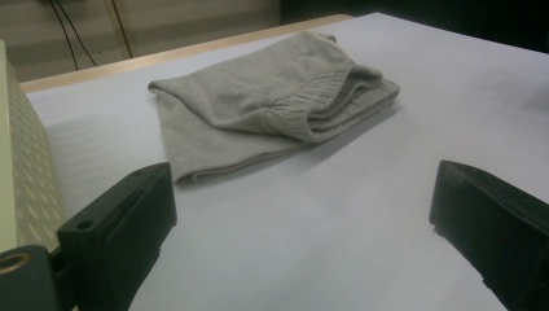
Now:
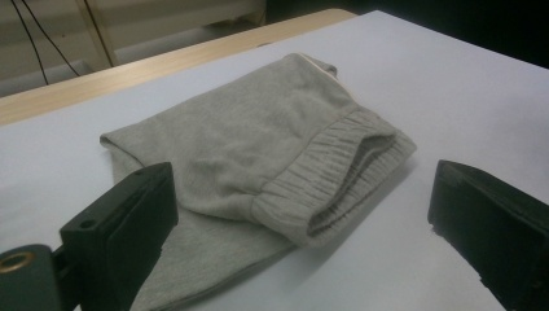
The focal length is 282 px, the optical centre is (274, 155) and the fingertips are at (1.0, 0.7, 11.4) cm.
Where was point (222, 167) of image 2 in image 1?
[244, 96]
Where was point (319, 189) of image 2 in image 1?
[317, 102]
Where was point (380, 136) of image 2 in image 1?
[366, 74]
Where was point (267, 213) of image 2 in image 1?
[278, 115]
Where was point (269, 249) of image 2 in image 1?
[280, 147]
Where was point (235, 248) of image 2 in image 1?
[252, 145]
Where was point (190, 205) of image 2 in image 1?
[218, 123]
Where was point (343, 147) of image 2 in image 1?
[337, 76]
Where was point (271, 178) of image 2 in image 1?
[281, 99]
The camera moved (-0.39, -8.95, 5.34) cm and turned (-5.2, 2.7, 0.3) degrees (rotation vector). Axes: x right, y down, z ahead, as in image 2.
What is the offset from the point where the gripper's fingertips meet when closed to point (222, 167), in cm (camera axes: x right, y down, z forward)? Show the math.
In image 1: (244, 96)
Lens distortion: small
With the camera's turn undone = (244, 96) rotated by (5.2, -2.7, -0.3) degrees = (229, 68)
Disparity in y = 68 - 167 = -99 px
Pixels from centre = 68 - 155 = -87 px
Depth = (focal length · move down - pixels from centre · move ahead) / disparity = (282 · (-8.95) - (-87) · 5.34) / (-99) = (-2523.9 - (-464.58)) / (-99) = -2059.32 / (-99) = 20.8 cm
Right of the camera = (x - centre x) · depth / focal length = (222 - 274) · 20.8 / 282 = -3.8 cm
Down from the camera = (y - centre y) · depth / focal length = (167 - 155) · 20.8 / 282 = 0.9 cm
Offset = (right, down, depth) - fingertips = (-3.8, 0.9, 20.8) - (1.0, 0.7, 11.4) = (-4.8, 0.2, 9.4) cm
Between the fingers? no
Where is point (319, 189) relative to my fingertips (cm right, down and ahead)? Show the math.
In image 1: (317, 102)
Lens distortion: small
With the camera's turn undone = (317, 102) rotated by (5.2, -2.7, -0.3) degrees = (304, 75)
Disparity in y = 75 - 189 = -114 px
Pixels from centre = 75 - 155 = -80 px
Depth = (focal length · move down - pixels from centre · move ahead) / disparity = (282 · (-8.95) - (-80) · 5.34) / (-114) = (-2523.9 - (-427.2)) / (-114) = -2096.7 / (-114) = 18.4 cm
Right of the camera = (x - centre x) · depth / focal length = (319 - 274) · 18.4 / 282 = 2.9 cm
Down from the camera = (y - centre y) · depth / focal length = (189 - 155) · 18.4 / 282 = 2.2 cm
Offset = (right, down, depth) - fingertips = (2.9, 2.2, 18.4) - (1.0, 0.7, 11.4) = (1.9, 1.5, 7.0) cm
Between the fingers? no
